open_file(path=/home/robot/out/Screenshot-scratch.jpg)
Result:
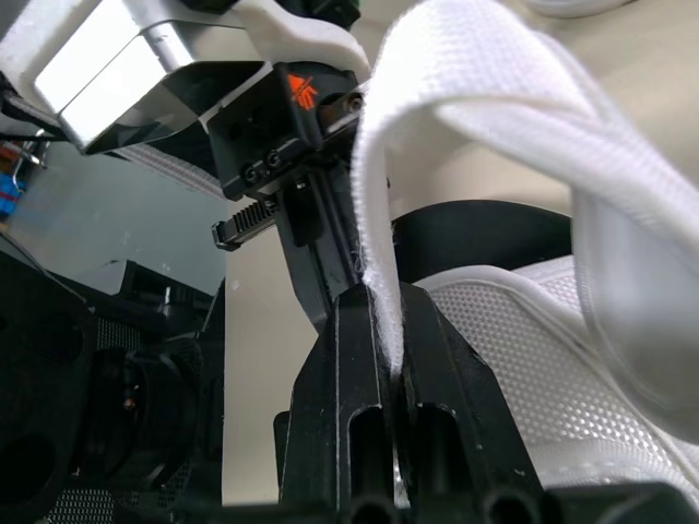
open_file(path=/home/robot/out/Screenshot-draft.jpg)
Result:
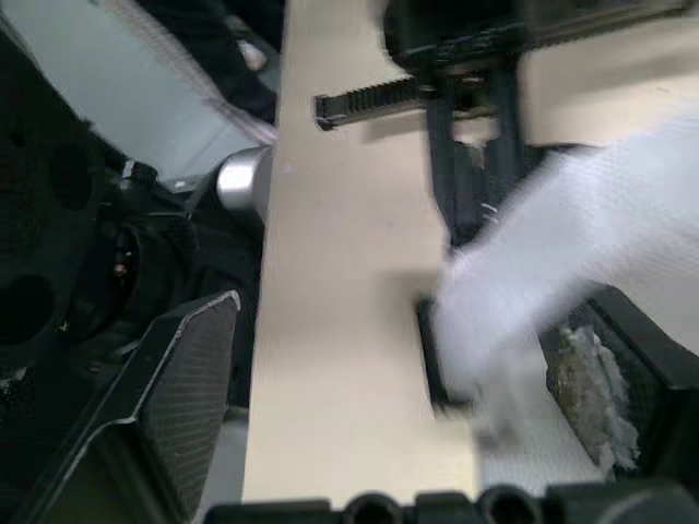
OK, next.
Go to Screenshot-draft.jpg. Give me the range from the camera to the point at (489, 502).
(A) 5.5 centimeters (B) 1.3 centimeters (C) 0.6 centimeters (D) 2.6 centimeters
(A) 5.5 centimeters

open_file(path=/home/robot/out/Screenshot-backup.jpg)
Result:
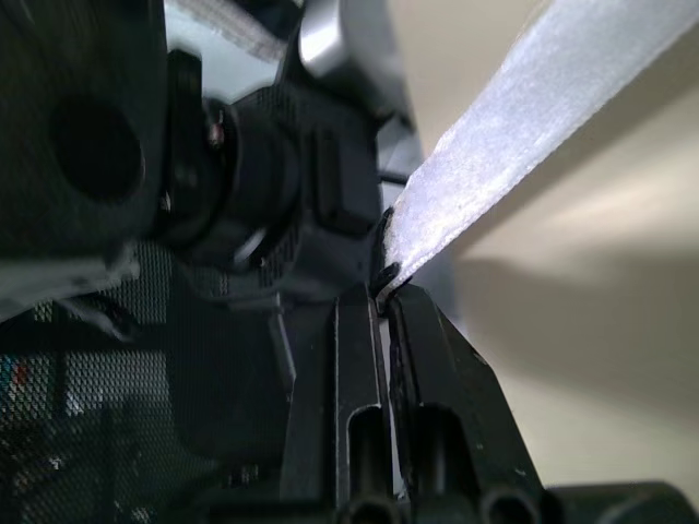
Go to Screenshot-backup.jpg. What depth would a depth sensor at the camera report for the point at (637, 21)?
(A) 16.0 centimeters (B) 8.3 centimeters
(B) 8.3 centimeters

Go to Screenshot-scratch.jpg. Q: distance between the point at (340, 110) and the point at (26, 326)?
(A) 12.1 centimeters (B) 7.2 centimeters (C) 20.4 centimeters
(C) 20.4 centimeters

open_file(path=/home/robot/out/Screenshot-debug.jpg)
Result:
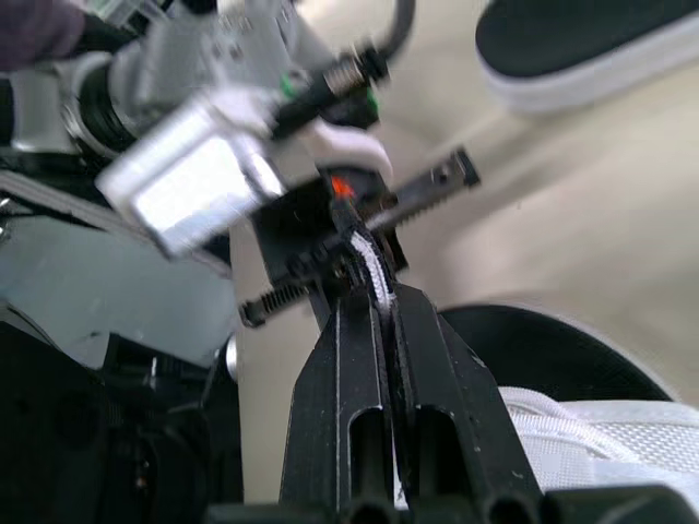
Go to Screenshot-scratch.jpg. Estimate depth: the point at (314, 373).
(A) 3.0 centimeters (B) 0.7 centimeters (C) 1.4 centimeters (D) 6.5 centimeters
(D) 6.5 centimeters

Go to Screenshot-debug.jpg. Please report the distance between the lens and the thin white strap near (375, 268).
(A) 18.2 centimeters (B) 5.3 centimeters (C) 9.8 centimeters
(C) 9.8 centimeters

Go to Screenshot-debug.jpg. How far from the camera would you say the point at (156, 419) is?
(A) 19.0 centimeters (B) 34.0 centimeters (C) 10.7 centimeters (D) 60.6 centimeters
(B) 34.0 centimeters

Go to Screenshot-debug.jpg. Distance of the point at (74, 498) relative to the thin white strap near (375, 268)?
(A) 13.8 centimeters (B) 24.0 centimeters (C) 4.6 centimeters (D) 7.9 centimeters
(B) 24.0 centimeters

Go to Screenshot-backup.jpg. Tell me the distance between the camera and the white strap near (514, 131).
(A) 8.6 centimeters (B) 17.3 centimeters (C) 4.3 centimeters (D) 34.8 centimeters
(A) 8.6 centimeters

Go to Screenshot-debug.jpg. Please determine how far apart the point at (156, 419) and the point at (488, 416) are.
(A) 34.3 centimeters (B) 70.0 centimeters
(A) 34.3 centimeters

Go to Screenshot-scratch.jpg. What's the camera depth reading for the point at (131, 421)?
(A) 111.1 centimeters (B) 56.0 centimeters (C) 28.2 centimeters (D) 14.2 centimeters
(C) 28.2 centimeters

